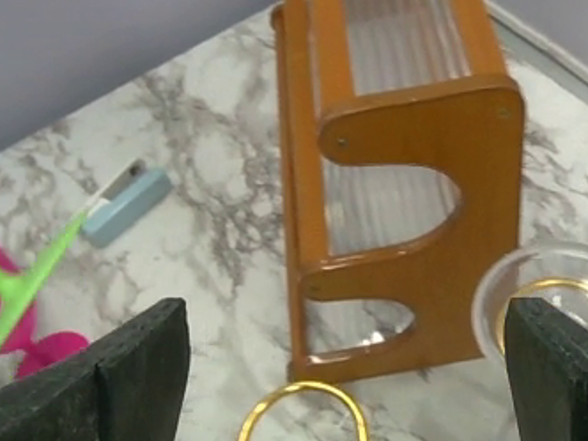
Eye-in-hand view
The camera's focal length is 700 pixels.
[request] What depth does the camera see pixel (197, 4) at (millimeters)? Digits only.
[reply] 938
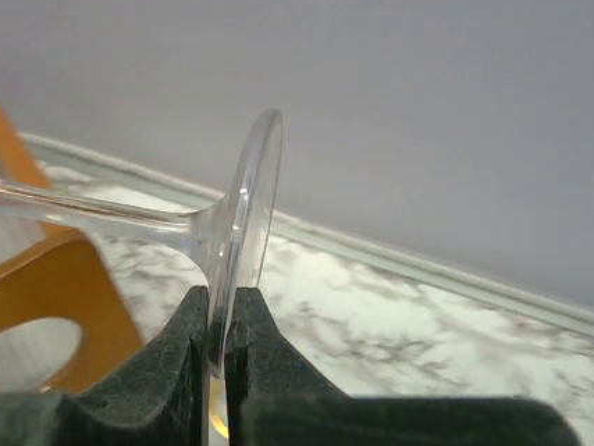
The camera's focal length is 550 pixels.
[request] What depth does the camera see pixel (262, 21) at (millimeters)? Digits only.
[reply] 537
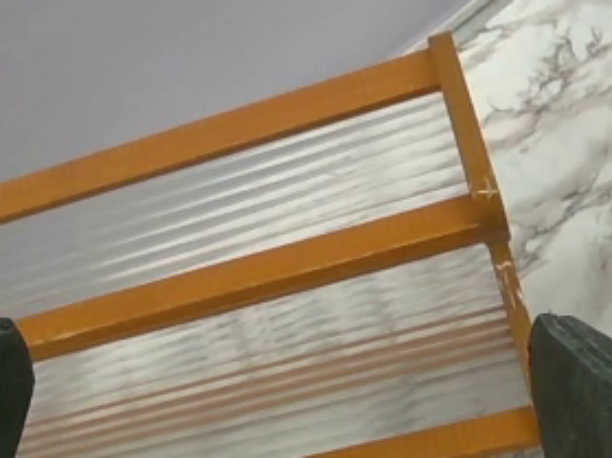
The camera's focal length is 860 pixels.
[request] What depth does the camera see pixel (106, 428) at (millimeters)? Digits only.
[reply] 678
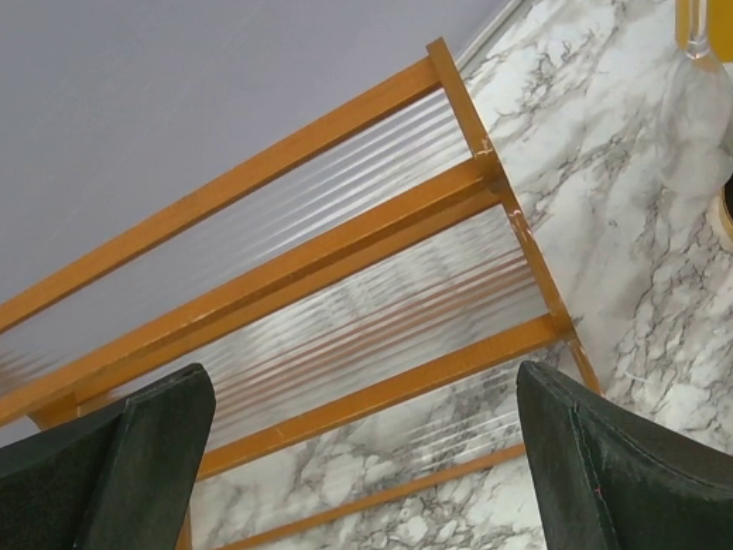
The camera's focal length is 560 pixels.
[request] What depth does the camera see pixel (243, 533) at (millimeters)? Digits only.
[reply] 594
